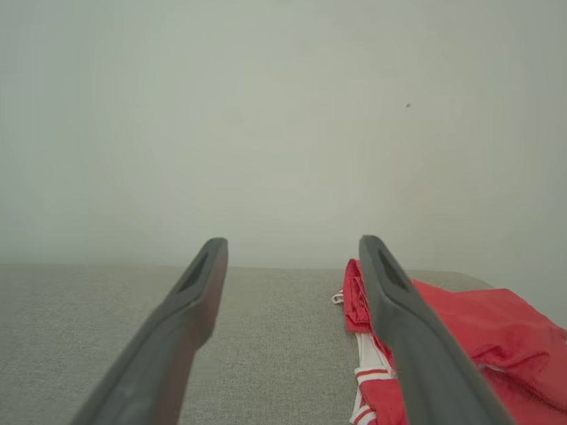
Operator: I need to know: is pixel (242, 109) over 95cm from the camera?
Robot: No.
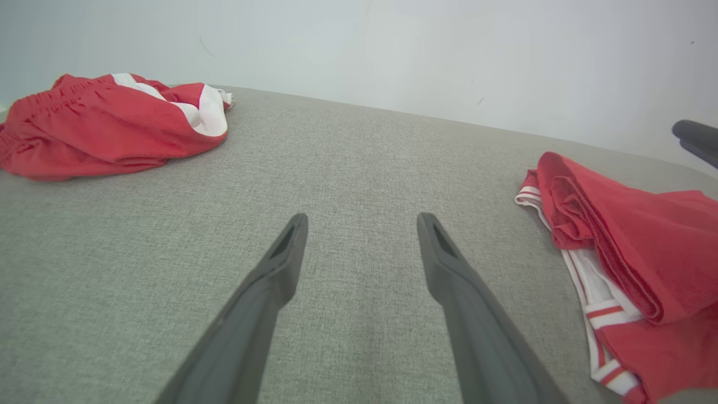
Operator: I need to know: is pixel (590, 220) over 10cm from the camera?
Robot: Yes.
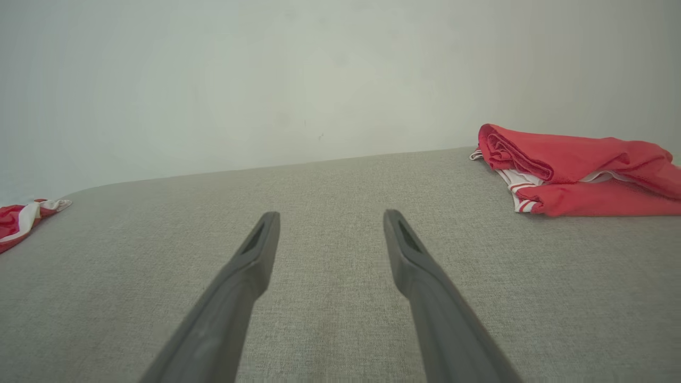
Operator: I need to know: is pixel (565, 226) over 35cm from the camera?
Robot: No.
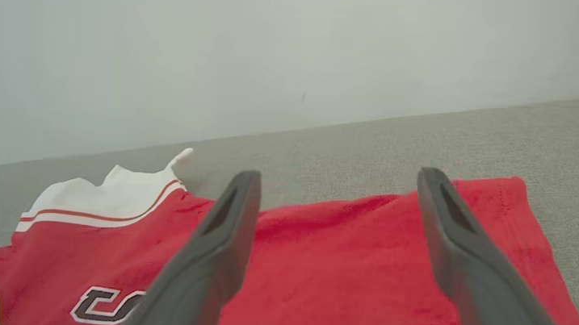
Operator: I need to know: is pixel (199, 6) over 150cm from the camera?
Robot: No.
